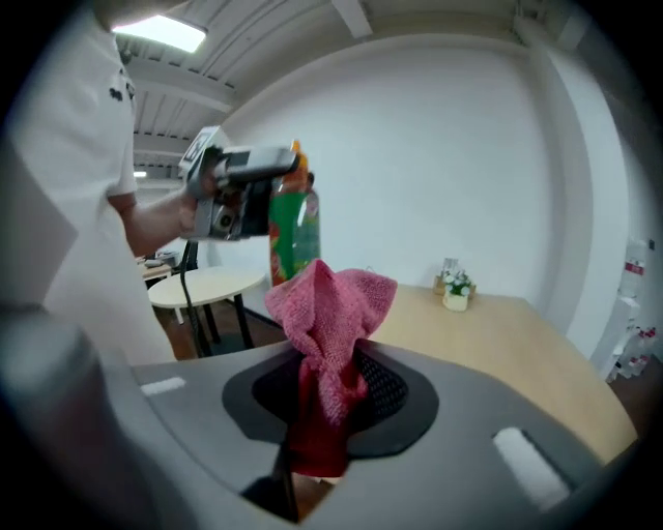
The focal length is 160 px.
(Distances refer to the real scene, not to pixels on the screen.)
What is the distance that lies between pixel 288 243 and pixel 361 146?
1.10 meters

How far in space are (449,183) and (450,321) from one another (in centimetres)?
74.6

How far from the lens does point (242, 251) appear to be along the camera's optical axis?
62.75 inches

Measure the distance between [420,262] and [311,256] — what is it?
0.93 metres

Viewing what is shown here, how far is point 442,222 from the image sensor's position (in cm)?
78.9

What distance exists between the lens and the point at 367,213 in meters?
0.98

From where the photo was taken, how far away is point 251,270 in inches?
53.76

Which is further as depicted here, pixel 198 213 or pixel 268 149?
pixel 198 213

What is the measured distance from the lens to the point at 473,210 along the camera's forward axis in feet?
2.26

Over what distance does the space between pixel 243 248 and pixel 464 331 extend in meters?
1.89

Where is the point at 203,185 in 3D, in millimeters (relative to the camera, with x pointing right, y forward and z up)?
(-152, 142, 90)

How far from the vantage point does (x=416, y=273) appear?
0.91 m

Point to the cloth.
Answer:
[329, 332]

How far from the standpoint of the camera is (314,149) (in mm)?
1045

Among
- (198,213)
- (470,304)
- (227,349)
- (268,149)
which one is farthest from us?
(227,349)

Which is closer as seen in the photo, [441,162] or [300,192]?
[300,192]

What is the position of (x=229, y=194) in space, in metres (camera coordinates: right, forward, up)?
(-0.133, 0.171, 0.088)

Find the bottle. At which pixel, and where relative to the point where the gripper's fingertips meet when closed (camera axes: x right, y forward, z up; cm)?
(292, 228), offset (-2.9, 2.8, 8.3)

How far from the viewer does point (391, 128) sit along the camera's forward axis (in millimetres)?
788
